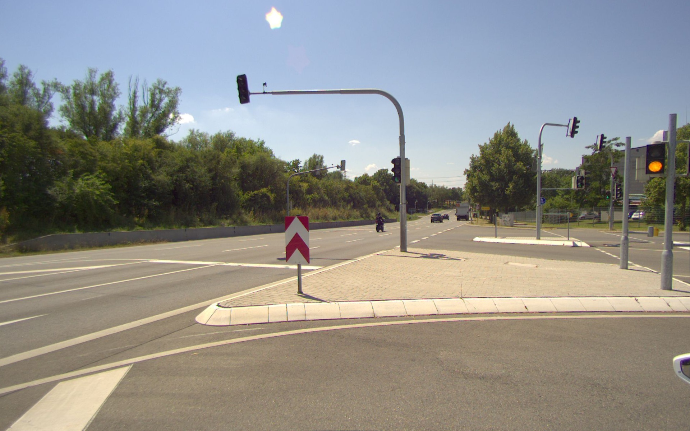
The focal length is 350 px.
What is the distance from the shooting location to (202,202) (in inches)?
1208

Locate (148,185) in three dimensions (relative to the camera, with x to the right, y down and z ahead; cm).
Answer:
(-1429, -228, 2542)

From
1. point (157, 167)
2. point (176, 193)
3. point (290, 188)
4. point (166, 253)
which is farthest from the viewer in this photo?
point (290, 188)

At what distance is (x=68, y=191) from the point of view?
65.4ft

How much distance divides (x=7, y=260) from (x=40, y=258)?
3.36 ft

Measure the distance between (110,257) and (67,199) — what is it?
1068 cm

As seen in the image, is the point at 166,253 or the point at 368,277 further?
the point at 166,253

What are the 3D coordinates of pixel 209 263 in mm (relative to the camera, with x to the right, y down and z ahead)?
(-4166, 1304, 10688)

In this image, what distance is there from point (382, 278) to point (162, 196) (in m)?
24.4

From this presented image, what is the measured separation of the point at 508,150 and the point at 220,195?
30471mm

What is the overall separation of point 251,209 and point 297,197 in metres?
11.3

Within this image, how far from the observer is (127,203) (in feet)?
81.1

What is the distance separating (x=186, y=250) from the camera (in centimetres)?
1498

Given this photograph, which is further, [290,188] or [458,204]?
[458,204]

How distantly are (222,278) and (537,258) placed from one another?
857 cm

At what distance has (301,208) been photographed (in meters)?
45.4

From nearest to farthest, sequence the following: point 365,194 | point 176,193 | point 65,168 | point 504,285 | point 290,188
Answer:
point 504,285, point 65,168, point 176,193, point 290,188, point 365,194

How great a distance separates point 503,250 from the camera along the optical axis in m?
13.4

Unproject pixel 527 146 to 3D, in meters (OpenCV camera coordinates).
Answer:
(20.46, -7.91, 40.34)

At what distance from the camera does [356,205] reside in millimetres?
61484

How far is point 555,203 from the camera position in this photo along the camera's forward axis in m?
52.3

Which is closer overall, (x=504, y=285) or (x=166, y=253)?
(x=504, y=285)

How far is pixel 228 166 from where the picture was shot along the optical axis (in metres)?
33.3
